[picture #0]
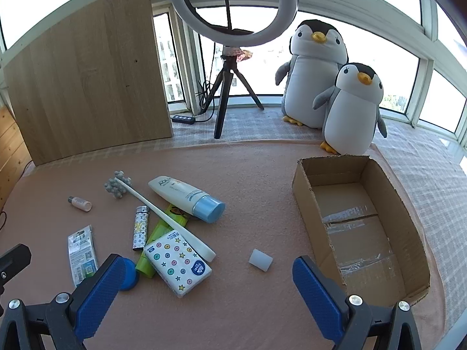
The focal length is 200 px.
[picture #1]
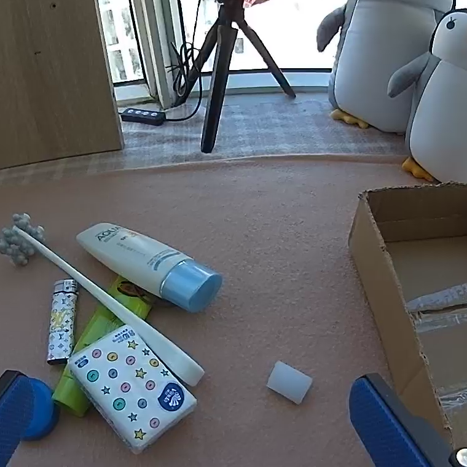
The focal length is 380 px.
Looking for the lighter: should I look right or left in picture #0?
Left.
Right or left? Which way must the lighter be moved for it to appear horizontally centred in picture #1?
Right.
